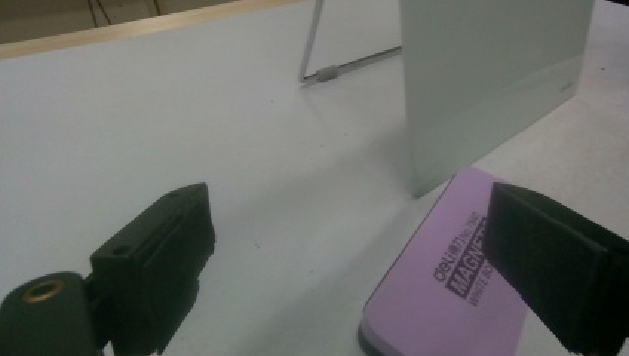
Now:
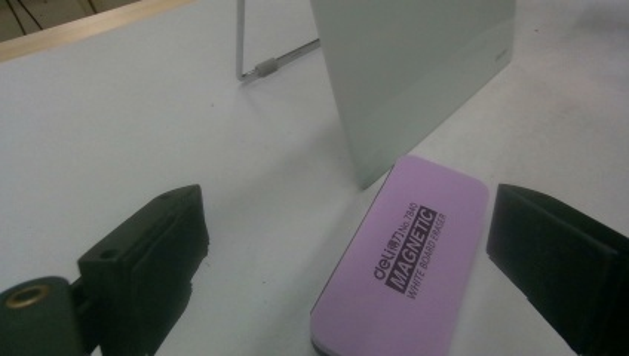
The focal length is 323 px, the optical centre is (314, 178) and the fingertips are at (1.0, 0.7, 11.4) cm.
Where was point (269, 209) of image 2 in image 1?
[319, 206]
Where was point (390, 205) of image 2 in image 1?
[451, 212]
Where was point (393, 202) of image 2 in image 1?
[454, 210]
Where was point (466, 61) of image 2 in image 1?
[532, 87]
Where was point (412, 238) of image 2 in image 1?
[473, 246]
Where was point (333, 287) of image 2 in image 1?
[390, 281]
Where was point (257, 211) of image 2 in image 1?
[307, 206]
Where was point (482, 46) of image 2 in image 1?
[549, 75]
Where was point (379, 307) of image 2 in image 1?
[438, 309]
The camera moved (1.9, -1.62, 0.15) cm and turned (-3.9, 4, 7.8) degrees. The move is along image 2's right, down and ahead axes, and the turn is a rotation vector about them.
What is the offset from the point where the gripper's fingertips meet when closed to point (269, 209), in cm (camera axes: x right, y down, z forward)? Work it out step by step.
Match in image 1: (319, 206)
Lens distortion: small
Without the rotation = (319, 206) rotated by (3.9, -4, -7.8) degrees = (299, 185)
Disparity in x = 299 - 269 = 30 px
Pixels from centre = 299 - 314 = -15 px
Depth = (focal length * move right - pixels from centre * move ahead) / disparity = (323 * 1.9 - (-15) * 0.15) / 30 = (613.7 - (-2.25)) / 30 = 615.95 / 30 = 20.5 cm
Right of the camera = (x - centre x) * depth / focal length = (269 - 314) * 20.5 / 323 = -2.9 cm
Down from the camera = (y - centre y) * depth / focal length = (209 - 178) * 20.5 / 323 = 2.0 cm
Offset = (right, down, depth) - fingertips = (-2.9, 2.0, 20.5) - (1.0, 0.7, 11.4) = (-3.9, 1.3, 9.1) cm
Would the fingertips close on that exact spot? no
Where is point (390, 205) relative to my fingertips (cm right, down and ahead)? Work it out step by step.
Match in image 1: (451, 212)
Lens distortion: small
Without the rotation = (451, 212) rotated by (3.9, -4, -7.8) degrees = (427, 173)
Disparity in x = 427 - 390 = 37 px
Pixels from centre = 427 - 314 = 113 px
Depth = (focal length * move right - pixels from centre * move ahead) / disparity = (323 * 1.9 - 113 * 0.15) / 37 = (613.7 - 16.95) / 37 = 596.75 / 37 = 16.1 cm
Right of the camera = (x - centre x) * depth / focal length = (390 - 314) * 16.1 / 323 = 3.8 cm
Down from the camera = (y - centre y) * depth / focal length = (205 - 178) * 16.1 / 323 = 1.3 cm
Offset = (right, down, depth) - fingertips = (3.8, 1.3, 16.1) - (1.0, 0.7, 11.4) = (2.8, 0.6, 4.7) cm
Would the fingertips close on that exact spot? no
